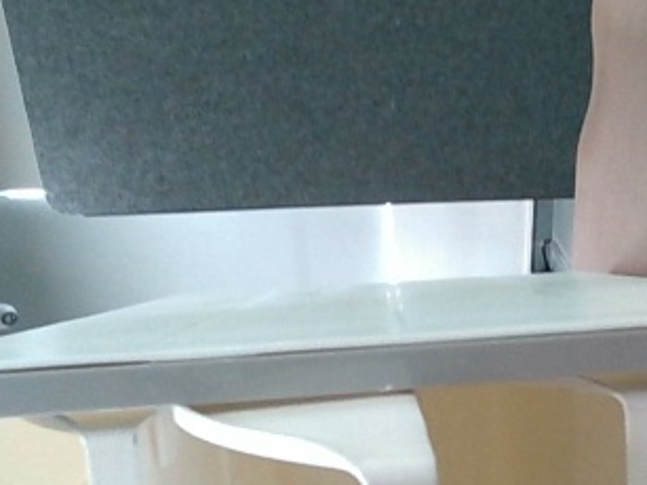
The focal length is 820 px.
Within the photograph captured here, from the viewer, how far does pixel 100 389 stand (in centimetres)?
20.2

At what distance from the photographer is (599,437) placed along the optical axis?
0.225 meters

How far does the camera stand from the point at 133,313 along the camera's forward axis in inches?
13.55

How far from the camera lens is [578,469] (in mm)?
252

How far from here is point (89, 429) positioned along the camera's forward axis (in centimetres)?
20.7

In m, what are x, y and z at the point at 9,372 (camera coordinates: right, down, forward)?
(-0.072, 0.031, 0.204)

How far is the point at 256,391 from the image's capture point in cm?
19.8

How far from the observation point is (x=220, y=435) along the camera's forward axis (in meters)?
0.187

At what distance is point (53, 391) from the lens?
203mm

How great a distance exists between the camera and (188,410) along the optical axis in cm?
20.0
